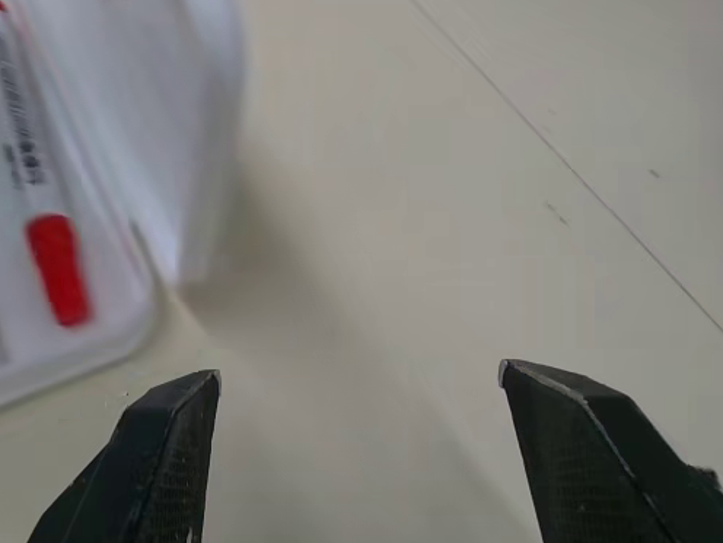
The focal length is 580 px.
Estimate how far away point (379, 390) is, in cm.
16.9
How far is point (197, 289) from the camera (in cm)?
17.4
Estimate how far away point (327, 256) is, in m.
0.19
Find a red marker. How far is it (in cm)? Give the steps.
Pixel: (50, 231)
Opposite edges: (10, 165), (50, 153)
Apparent size = √((50 - 10)² + (165 - 153)²) = 42 px
Real size ≈ 1.2 cm
Depth = focal length · real size / apparent size = 580 · 1.2 / 42 = 16.6 cm
